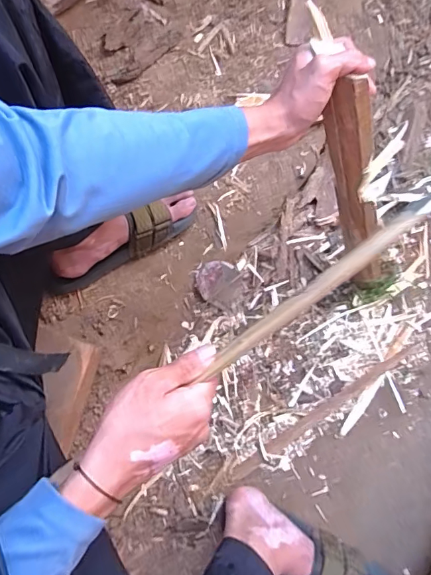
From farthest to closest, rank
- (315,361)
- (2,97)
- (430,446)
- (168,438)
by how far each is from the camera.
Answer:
(315,361), (430,446), (168,438), (2,97)

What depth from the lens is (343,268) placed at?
14.70 inches

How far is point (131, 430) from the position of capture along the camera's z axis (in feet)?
1.15

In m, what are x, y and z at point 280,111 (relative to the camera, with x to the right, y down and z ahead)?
(0.062, -0.170, 0.413)

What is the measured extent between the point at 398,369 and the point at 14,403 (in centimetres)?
59.6

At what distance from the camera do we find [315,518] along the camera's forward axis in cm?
72.0

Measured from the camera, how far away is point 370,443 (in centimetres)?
72.7

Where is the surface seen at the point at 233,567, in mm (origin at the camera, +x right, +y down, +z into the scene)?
(20, 324, 561)

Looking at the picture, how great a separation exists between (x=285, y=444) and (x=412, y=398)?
21.4cm

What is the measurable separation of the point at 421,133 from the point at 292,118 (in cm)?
58.6

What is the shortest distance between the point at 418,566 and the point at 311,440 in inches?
7.98

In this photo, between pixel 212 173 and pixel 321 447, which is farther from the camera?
pixel 321 447

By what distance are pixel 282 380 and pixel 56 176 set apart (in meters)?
0.58

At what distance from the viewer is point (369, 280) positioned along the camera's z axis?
2.464ft

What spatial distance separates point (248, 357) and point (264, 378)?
1.73 inches

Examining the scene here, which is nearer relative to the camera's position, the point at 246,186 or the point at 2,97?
the point at 2,97

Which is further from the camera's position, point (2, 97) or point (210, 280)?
point (210, 280)

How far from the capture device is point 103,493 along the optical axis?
1.120ft

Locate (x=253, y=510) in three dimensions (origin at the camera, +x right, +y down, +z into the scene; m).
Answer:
(0.051, 0.304, 0.655)

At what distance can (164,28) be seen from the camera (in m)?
0.75

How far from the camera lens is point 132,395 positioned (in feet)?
1.19

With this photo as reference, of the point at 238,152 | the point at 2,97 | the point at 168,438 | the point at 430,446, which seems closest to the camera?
the point at 2,97

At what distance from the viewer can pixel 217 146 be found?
15.25 inches
